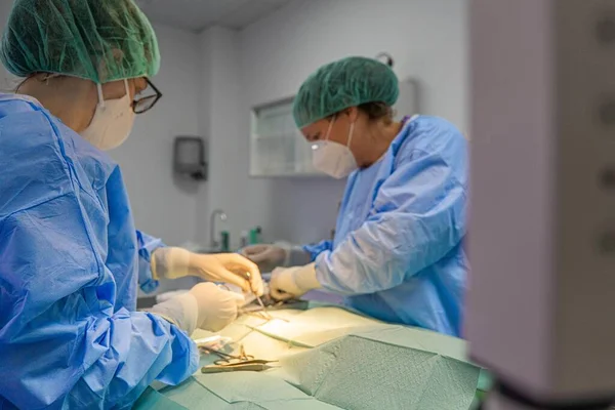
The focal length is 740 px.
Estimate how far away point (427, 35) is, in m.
2.561
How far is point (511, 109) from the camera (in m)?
0.764
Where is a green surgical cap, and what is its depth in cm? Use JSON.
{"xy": [344, 88], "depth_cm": 193.5}
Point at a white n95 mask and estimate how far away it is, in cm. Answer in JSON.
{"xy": [111, 121], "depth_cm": 145.5}
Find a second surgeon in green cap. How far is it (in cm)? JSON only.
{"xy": [381, 203], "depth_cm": 170.6}
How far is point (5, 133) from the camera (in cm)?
117.0
